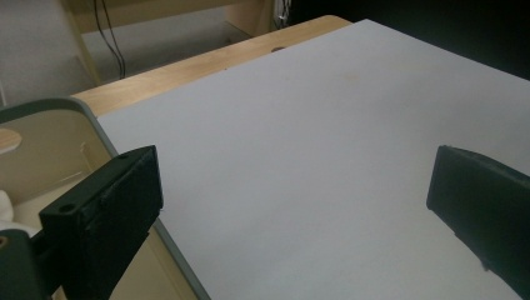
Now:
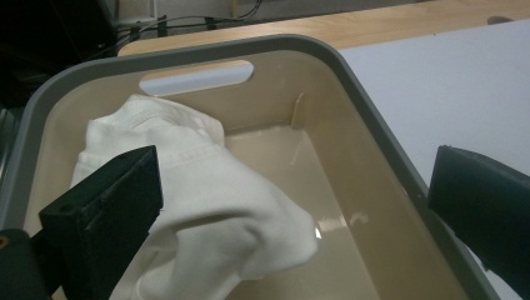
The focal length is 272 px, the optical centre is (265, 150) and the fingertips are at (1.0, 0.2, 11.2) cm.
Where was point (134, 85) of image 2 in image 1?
out of view
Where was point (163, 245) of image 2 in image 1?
out of view
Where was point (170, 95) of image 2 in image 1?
out of view
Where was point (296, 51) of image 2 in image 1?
[58, 109]
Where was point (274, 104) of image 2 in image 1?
[65, 159]
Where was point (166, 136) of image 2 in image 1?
out of view
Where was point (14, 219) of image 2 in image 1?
out of view
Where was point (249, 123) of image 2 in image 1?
[50, 182]
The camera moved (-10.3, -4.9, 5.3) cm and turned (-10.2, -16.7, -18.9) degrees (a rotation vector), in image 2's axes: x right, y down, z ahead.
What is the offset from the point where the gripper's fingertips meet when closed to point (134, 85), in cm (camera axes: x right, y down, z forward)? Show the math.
Match in image 1: out of view, so can't triangulate
Estimated depth: about 19.3 cm
Right of the camera = (x - centre x) * depth / focal length = (134 - 265) * 19.3 / 272 = -9.3 cm
Down from the camera = (y - centre y) * depth / focal length = (85 - 150) * 19.3 / 272 = -4.6 cm
From the fingertips = (right, down, depth) - fingertips = (-9.3, -4.6, 19.3) - (1.0, 0.2, 11.2) = (-10.3, -4.8, 8.1) cm
Would the fingertips close on that exact spot? no
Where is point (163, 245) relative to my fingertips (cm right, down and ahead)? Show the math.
Match in image 1: out of view, so can't triangulate
Estimated depth: about 13.2 cm
Right of the camera = (x - centre x) * depth / focal length = (163 - 265) * 13.2 / 272 = -4.9 cm
Down from the camera = (y - centre y) * depth / focal length = (245 - 150) * 13.2 / 272 = 4.6 cm
From the fingertips = (right, down, depth) - fingertips = (-4.9, 4.6, 13.2) - (1.0, 0.2, 11.2) = (-5.9, 4.4, 2.0) cm
Would the fingertips close on that exact spot? no
